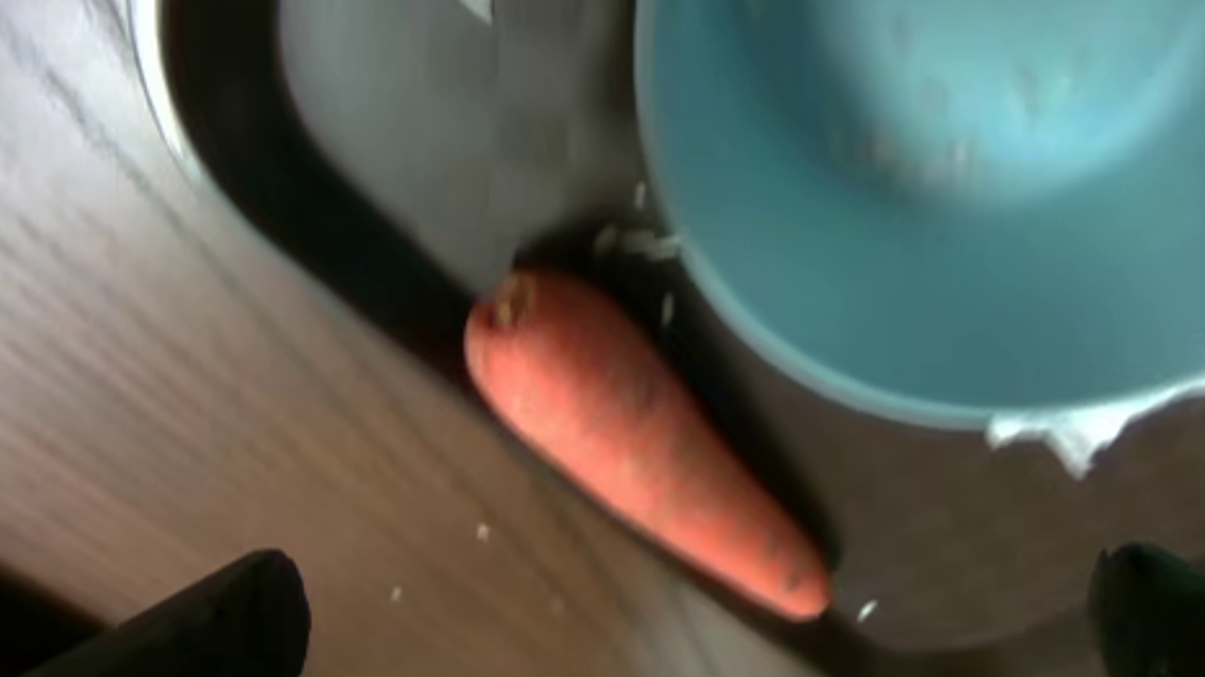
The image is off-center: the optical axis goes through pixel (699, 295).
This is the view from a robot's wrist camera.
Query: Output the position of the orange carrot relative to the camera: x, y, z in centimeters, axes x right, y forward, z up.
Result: (-2.2, 14.5, -1.4)
